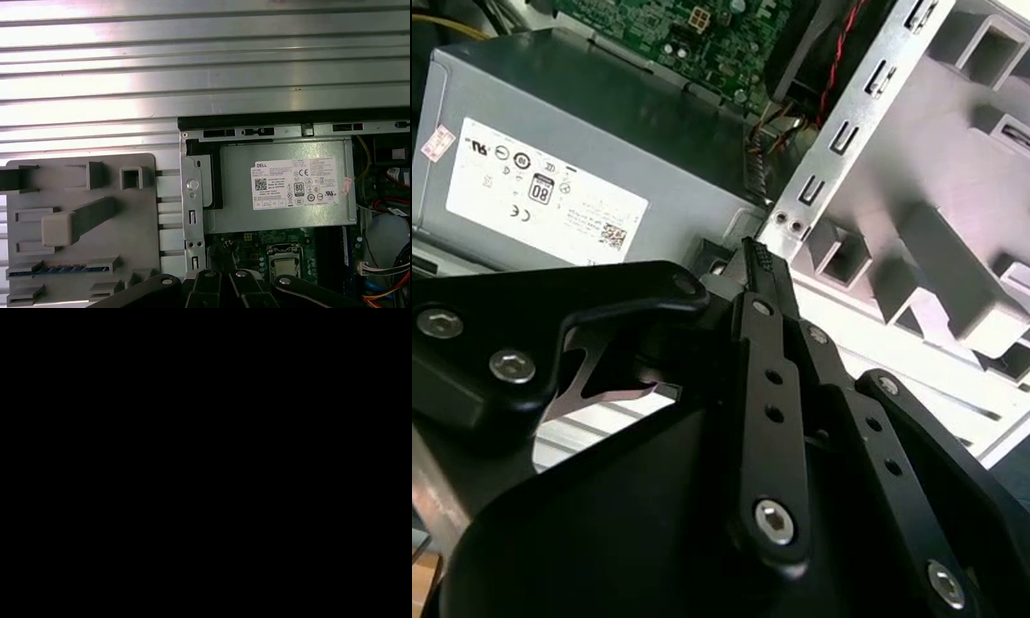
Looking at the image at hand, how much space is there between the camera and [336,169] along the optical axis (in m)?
0.23

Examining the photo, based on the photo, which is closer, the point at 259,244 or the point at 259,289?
the point at 259,289

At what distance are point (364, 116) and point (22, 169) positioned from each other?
43.7cm

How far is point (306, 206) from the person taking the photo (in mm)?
225

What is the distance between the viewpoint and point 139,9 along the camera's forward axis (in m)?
0.38

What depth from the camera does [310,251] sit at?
0.36 m

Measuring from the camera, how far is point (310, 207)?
0.23m

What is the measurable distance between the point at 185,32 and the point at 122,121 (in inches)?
6.53

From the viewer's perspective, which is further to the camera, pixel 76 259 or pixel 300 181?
pixel 76 259

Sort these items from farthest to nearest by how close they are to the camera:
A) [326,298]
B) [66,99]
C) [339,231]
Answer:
1. [66,99]
2. [339,231]
3. [326,298]

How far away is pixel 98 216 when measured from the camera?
1.043 feet

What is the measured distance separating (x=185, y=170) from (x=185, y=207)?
31 mm

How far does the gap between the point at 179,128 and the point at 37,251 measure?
0.30 meters

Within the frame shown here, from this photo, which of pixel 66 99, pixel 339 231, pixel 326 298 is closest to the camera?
pixel 326 298

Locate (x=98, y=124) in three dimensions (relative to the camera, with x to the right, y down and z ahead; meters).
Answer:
(-0.159, -0.049, 0.381)

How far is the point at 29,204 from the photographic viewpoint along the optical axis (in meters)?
0.37

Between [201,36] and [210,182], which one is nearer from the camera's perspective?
[210,182]

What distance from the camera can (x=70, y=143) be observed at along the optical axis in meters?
0.38

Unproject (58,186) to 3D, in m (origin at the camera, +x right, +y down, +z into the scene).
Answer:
(-0.213, 0.042, 0.370)

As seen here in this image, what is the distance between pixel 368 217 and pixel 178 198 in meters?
0.28

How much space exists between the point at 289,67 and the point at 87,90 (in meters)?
0.31

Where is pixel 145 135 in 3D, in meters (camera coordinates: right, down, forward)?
(-0.088, -0.034, 0.382)

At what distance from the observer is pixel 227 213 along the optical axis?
223 millimetres
